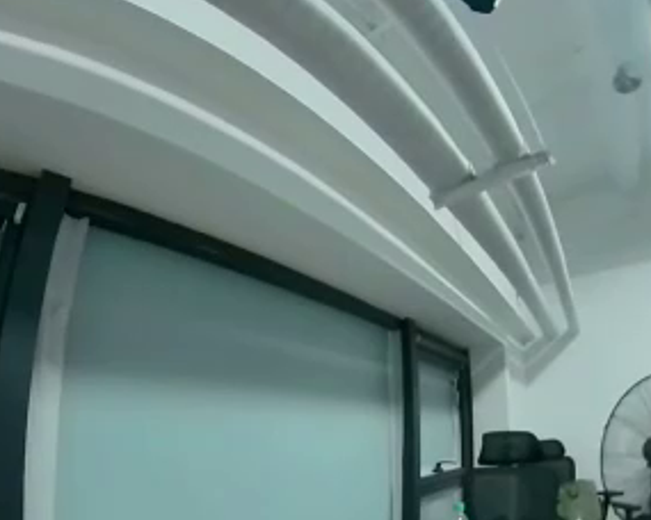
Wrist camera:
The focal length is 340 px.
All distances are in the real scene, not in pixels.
Measured point to point, pixel (549, 304) and pixel (426, 507) are 1.6 m apart.
The picture puts pixel (426, 507) at a depth of 1.5 m.
The distance from the camera to pixel (247, 128) is 1.0 m.
The straight-line distance between pixel (320, 486) and pixel (140, 480) is 0.7 m.
Looking through the camera, pixel (140, 480) is about 0.7 m away.
Looking through the camera, pixel (320, 486) is about 1.1 m away.
The depth at pixel (549, 247) is 1.6 m.
The z-distance from the camera to pixel (549, 304) is 2.3 m.
